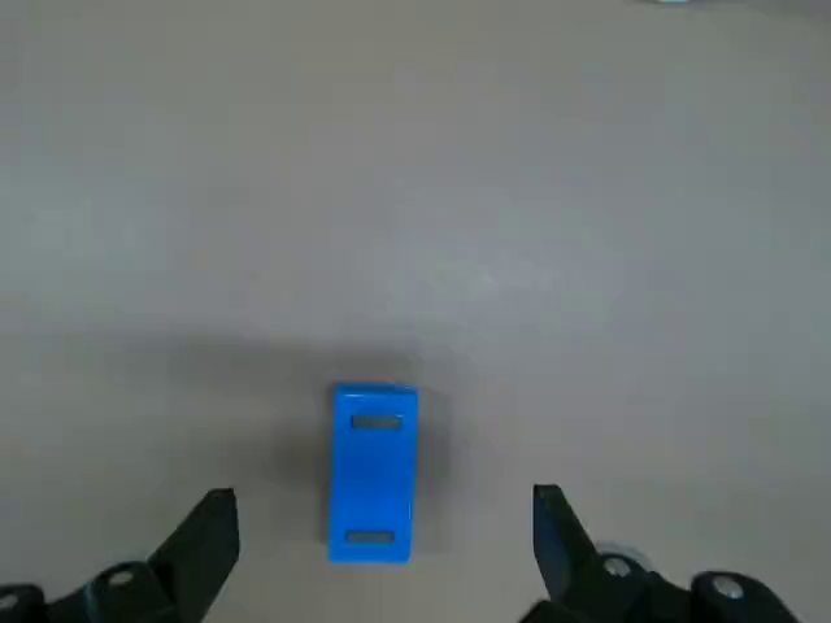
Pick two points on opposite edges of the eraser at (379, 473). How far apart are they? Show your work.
Real span ~ 5.2 cm
Endpoints: (332, 472), (416, 474)
Apparent span = sqrt((416 - 332)**2 + (474 - 472)**2) = 84 px
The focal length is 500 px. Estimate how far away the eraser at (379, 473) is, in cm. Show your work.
Depth = focal length * real span / apparent span = 500 * 5.2 / 84 = 31.0 cm
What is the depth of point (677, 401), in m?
0.34
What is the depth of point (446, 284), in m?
0.34
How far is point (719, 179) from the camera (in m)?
0.34
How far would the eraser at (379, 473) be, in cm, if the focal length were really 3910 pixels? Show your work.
Depth = focal length * real span / apparent span = 3910 * 5.2 / 84 = 242.0 cm
